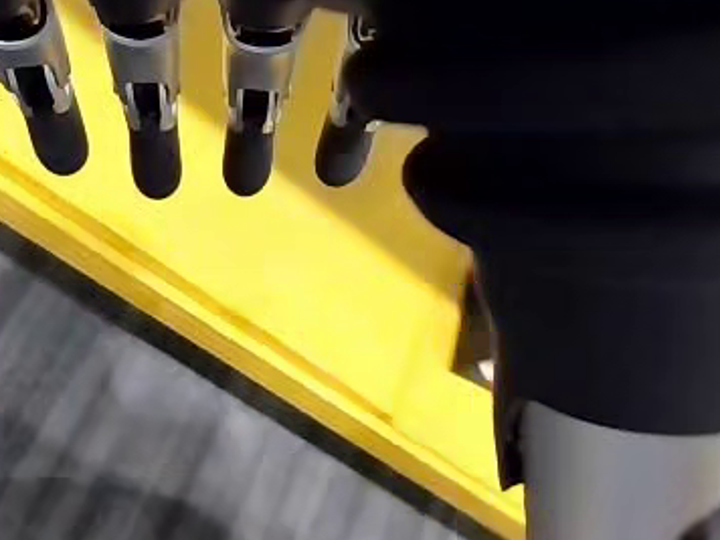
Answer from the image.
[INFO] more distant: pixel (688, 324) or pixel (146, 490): pixel (146, 490)
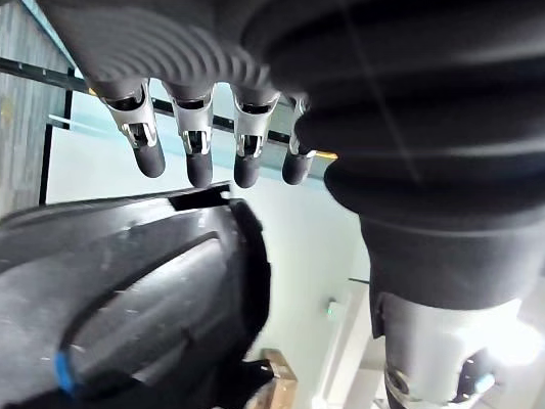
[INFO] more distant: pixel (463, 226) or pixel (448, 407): pixel (448, 407)
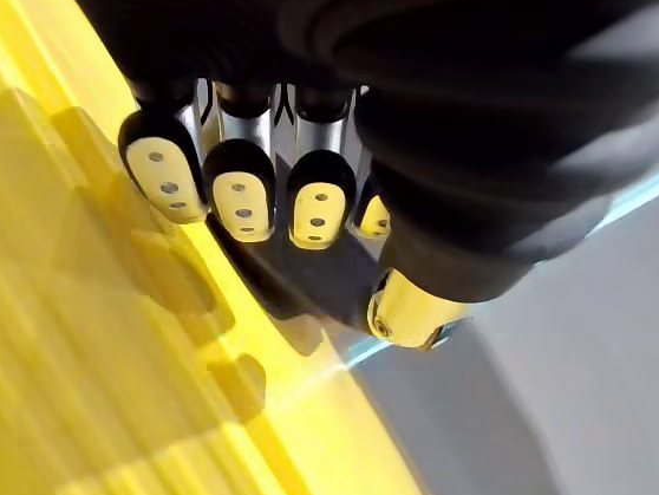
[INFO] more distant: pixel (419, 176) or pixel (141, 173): pixel (141, 173)
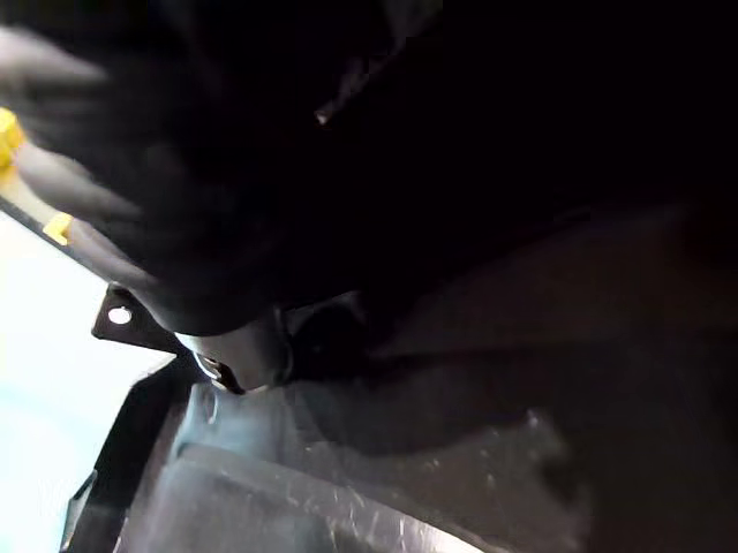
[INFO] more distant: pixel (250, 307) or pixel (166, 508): pixel (166, 508)
